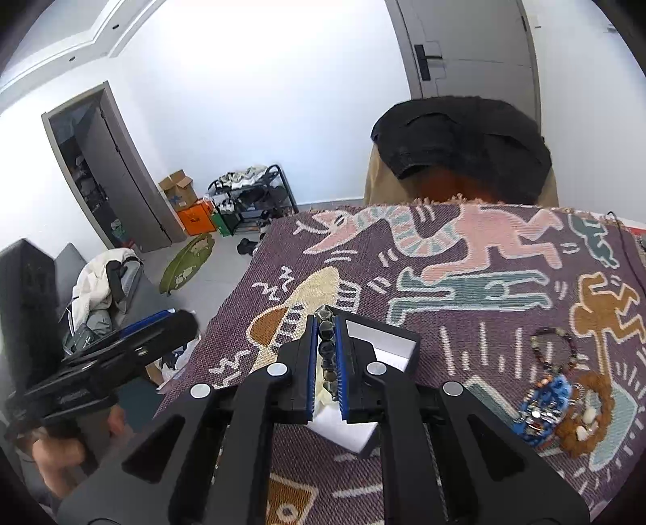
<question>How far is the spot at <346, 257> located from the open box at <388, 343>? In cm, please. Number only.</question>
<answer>20.2</answer>
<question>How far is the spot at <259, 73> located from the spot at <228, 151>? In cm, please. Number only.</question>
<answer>73.5</answer>
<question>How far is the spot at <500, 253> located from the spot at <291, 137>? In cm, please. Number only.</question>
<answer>167.8</answer>
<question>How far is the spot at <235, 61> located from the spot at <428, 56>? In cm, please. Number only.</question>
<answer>129.8</answer>
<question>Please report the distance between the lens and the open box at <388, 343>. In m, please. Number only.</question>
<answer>0.211</answer>
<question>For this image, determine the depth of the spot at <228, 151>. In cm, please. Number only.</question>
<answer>184.9</answer>
